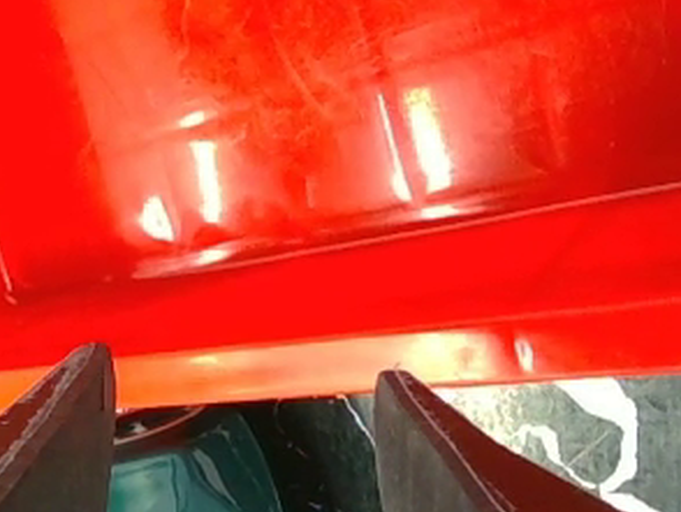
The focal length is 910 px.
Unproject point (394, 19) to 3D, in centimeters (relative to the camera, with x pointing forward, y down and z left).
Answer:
(23.9, -6.1, -1.4)

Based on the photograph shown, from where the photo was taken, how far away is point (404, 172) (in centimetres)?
24.8

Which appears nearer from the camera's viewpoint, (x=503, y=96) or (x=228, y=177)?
(x=503, y=96)

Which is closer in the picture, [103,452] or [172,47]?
[103,452]

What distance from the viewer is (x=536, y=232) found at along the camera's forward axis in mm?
214

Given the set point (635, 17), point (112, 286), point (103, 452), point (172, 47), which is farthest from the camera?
point (112, 286)

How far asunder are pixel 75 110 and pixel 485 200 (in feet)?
0.46

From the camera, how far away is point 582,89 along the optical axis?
0.730 feet

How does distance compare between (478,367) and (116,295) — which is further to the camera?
(116,295)

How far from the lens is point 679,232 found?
0.18 m

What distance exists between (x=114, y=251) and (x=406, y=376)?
18.9cm

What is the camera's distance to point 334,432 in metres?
0.28

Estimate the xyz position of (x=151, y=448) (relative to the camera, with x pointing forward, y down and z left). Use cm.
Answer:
(24.9, 5.4, 5.3)

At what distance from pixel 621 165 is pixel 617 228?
30mm

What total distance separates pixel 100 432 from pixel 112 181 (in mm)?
176

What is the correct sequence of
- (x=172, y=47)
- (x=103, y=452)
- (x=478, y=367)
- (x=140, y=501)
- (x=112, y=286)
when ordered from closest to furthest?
(x=103, y=452) → (x=478, y=367) → (x=140, y=501) → (x=172, y=47) → (x=112, y=286)

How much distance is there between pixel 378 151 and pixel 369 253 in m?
0.03

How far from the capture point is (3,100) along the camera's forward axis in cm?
30.6

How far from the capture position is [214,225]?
28.1 cm

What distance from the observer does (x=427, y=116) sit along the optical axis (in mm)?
241

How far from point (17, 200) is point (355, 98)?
0.14 metres

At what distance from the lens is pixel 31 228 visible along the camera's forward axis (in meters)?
0.32

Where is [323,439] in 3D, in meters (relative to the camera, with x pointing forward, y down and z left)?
(0.288, 0.058, 0.006)
